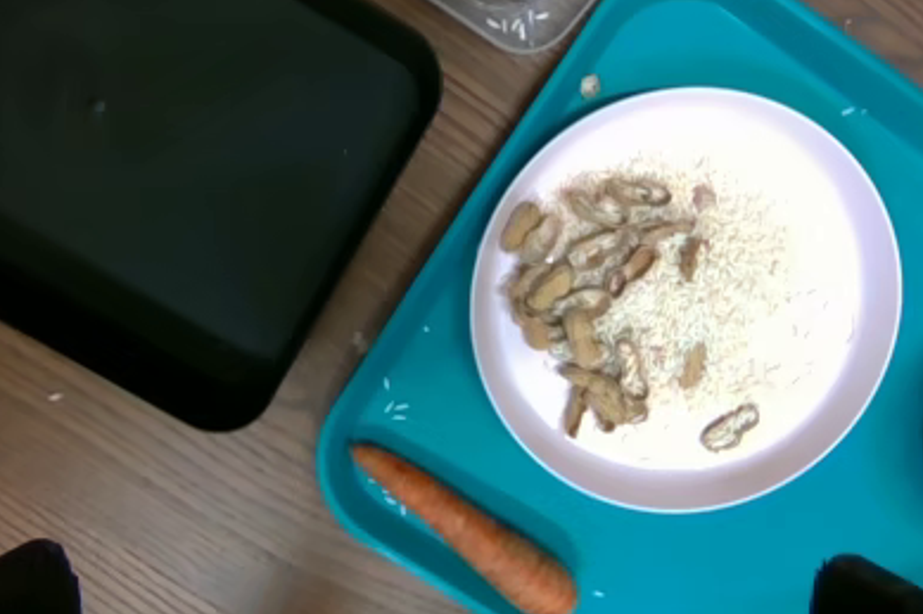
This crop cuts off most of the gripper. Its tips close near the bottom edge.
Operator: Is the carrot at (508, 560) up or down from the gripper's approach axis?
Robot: down
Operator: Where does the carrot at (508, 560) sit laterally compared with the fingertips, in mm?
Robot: right: 28 mm
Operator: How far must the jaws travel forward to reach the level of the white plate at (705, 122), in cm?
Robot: 26.5 cm
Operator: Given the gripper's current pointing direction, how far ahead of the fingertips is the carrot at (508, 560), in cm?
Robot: 19.4 cm
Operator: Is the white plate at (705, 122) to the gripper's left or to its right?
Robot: right
